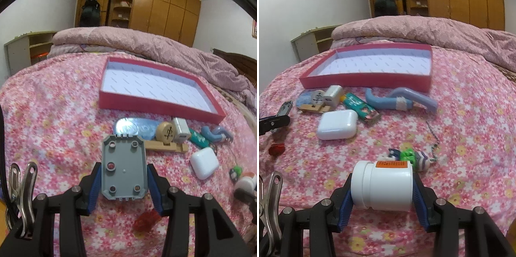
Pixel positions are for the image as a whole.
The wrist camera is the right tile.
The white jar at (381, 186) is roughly 4.2 centimeters across.
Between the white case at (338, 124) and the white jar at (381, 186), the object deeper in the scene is the white case.
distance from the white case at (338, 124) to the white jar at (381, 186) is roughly 10.7 centimeters
